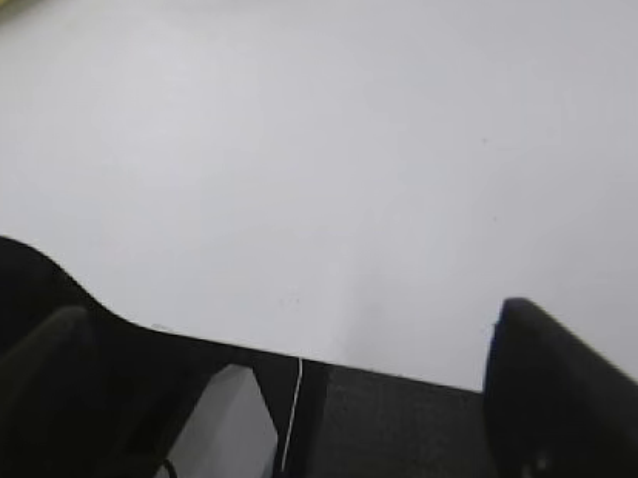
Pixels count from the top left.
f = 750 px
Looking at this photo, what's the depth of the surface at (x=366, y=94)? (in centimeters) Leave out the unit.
27
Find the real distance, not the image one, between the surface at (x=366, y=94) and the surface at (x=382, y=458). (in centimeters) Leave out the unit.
83
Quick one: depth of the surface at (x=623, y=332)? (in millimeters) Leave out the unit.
270
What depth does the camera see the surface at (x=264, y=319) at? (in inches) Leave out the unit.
11
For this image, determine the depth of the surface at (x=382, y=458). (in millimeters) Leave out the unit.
1026
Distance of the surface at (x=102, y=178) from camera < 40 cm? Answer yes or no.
yes
